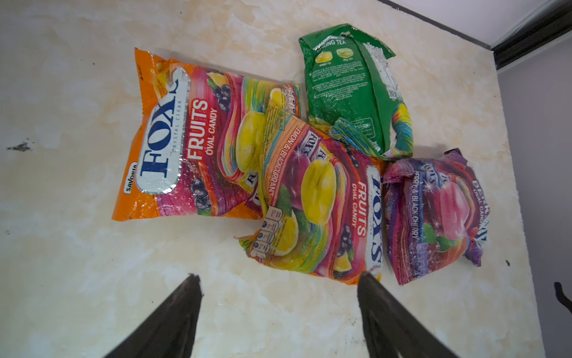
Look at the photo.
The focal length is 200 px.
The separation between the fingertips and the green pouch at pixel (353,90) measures 0.19 m.
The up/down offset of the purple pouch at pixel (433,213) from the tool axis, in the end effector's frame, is 0.03 m down.
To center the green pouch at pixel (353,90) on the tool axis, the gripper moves 0.08 m right and 0.07 m up.
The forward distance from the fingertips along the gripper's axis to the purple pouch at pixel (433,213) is 0.09 m.
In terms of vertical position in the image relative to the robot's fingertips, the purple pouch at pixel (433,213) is further up.
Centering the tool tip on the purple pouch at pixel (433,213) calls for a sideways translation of 0.15 m right.
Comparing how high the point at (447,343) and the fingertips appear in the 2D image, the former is lower.
